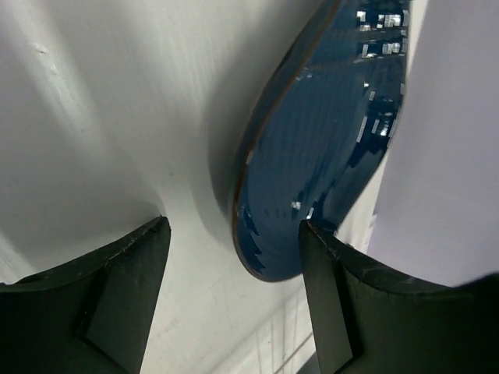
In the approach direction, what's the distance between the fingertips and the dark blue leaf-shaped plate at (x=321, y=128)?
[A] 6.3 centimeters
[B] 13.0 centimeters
A
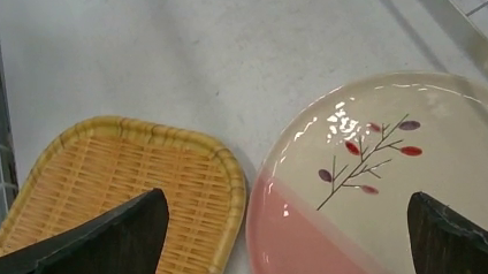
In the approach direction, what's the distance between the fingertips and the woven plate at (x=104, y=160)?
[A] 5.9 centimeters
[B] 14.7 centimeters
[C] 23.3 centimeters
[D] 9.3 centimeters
B
